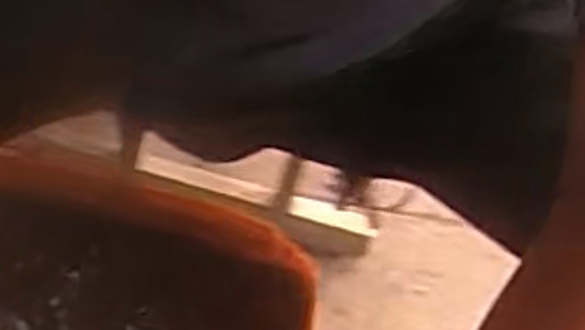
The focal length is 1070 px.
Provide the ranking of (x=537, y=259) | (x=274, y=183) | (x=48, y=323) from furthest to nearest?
(x=274, y=183) → (x=48, y=323) → (x=537, y=259)

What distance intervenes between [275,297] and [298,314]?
1.3 cm

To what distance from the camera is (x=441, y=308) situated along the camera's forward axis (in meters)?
0.899

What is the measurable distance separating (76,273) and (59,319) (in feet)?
0.076

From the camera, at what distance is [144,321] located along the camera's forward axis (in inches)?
19.79

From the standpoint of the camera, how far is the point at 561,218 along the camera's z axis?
0.376 metres

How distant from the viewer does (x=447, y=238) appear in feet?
3.001

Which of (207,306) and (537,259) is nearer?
(537,259)

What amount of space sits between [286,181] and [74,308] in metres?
0.398

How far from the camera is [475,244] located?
2.971 feet

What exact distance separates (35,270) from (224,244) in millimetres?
91

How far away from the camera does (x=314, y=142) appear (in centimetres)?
55.9

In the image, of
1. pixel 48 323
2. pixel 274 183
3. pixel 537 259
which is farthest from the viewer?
pixel 274 183

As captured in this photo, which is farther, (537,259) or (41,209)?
(41,209)

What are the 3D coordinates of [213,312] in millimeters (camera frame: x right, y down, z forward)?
(-38, 70, 505)

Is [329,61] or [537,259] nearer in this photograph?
[537,259]

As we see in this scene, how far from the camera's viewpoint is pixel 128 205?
508 mm

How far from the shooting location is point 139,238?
1.663 feet

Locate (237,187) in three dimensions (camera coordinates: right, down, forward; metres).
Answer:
(-0.046, 0.019, 0.890)

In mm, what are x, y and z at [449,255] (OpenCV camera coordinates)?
(127, 74, 909)

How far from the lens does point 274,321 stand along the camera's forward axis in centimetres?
50.3

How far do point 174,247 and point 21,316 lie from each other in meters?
0.080
